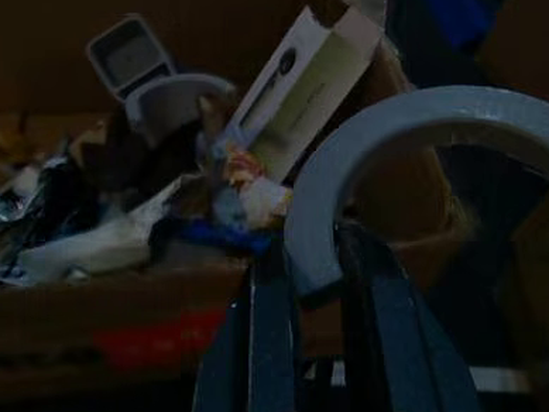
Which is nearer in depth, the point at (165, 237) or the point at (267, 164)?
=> the point at (165, 237)
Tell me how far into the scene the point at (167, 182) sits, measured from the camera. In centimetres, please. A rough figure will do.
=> 38 cm
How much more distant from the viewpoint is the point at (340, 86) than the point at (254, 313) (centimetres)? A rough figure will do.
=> 32 cm
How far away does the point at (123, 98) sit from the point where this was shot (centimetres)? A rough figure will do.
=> 38 cm
